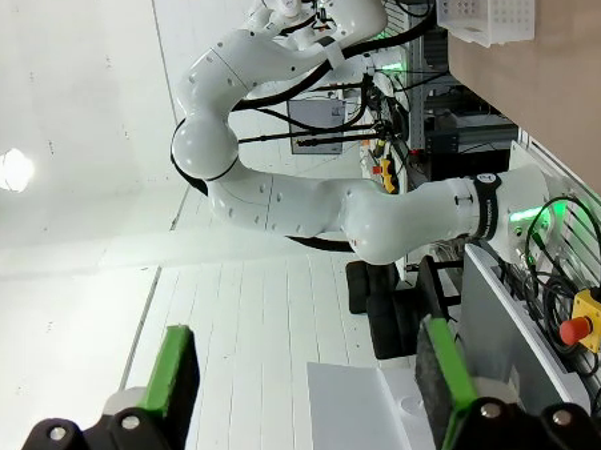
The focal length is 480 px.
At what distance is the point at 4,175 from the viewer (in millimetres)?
3507

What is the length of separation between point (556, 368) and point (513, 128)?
1.60 m

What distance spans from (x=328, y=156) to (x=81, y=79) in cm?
217.5

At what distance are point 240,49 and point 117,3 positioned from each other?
125.04 inches

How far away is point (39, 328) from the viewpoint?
9.219 feet

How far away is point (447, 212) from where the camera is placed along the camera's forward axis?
2.715ft

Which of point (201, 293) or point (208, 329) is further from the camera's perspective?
point (201, 293)

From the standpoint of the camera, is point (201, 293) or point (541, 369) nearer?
point (541, 369)

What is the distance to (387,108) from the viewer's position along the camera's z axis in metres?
2.12

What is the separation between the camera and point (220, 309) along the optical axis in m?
3.08

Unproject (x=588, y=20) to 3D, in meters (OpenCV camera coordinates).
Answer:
(0.320, -0.223, 0.433)

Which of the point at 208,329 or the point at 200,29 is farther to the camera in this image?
the point at 200,29

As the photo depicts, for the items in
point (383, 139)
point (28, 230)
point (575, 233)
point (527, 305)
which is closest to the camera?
point (575, 233)

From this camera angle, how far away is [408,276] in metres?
3.02

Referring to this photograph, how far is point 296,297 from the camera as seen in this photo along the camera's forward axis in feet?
10.43

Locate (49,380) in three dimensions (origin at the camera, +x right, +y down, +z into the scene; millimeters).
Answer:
(-1451, 916, 2453)

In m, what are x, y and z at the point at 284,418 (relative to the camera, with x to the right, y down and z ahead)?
(-0.079, 1.015, 2.390)

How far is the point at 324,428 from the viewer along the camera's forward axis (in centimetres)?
127.1

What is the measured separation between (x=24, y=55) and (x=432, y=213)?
3827mm

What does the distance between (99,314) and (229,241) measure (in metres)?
1.16

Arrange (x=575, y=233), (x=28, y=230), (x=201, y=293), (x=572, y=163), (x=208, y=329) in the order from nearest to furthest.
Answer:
(x=572, y=163) < (x=575, y=233) < (x=208, y=329) < (x=201, y=293) < (x=28, y=230)

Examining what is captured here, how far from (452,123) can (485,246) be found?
3.695 feet

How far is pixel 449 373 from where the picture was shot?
0.11 metres
